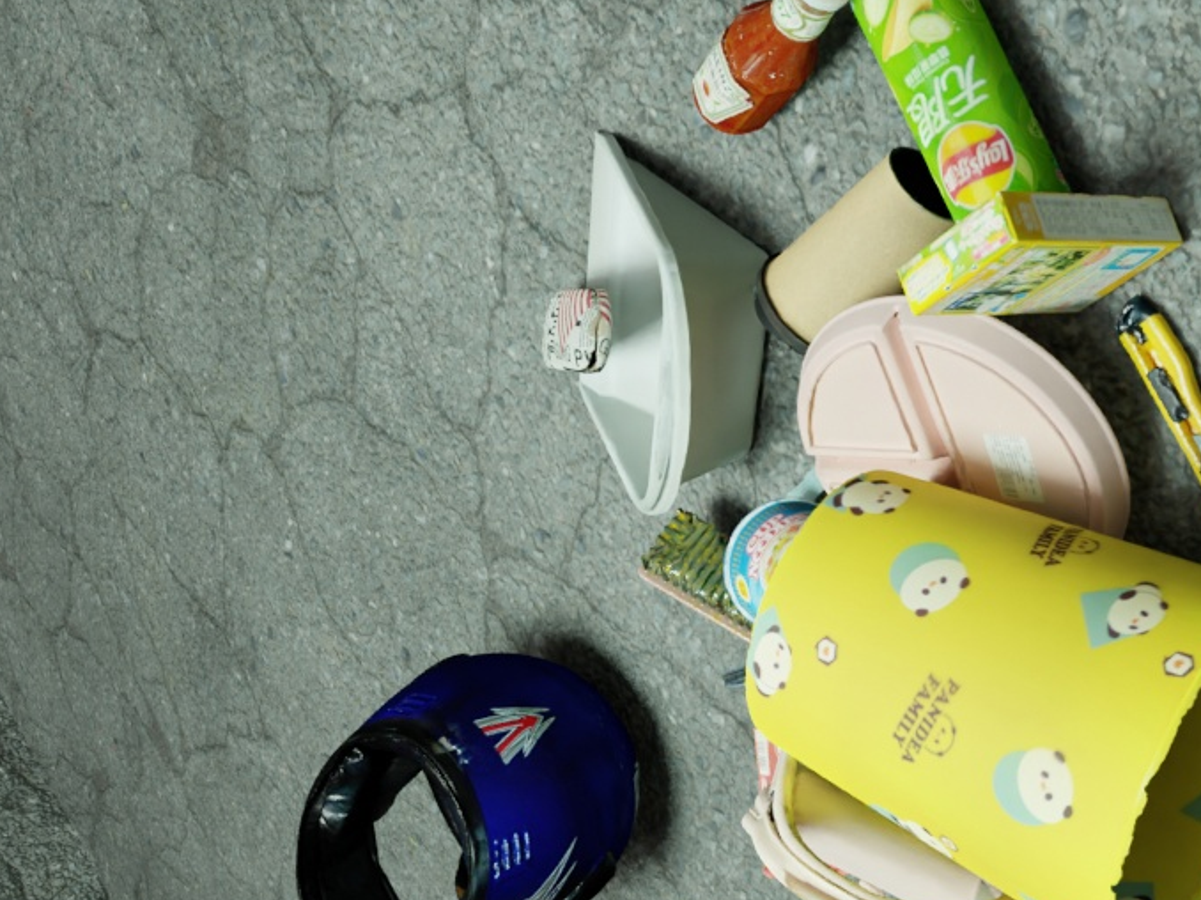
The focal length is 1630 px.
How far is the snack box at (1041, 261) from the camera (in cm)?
89.5
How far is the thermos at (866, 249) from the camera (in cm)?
103.0
